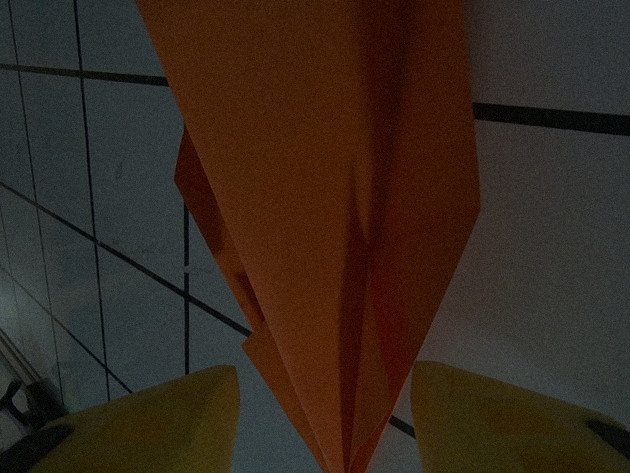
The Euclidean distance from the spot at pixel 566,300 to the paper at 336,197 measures 61 mm.
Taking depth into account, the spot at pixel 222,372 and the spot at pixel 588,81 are 100 mm apart.
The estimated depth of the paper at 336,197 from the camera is 102 mm.
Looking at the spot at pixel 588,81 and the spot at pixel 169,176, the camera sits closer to the spot at pixel 588,81.
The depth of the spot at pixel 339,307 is 113 mm.
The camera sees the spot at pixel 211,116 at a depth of 78 mm.
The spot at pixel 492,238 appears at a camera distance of 100 mm.
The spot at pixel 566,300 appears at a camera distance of 92 mm.
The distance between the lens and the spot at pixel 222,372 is 84 mm.
